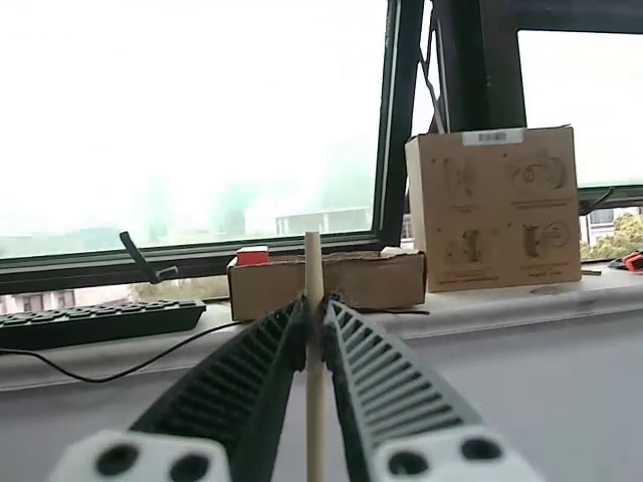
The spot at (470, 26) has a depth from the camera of 590 mm.
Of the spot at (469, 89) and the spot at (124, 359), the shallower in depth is the spot at (124, 359).
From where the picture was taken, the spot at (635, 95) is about 998 mm away.
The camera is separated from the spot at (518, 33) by 620 mm.
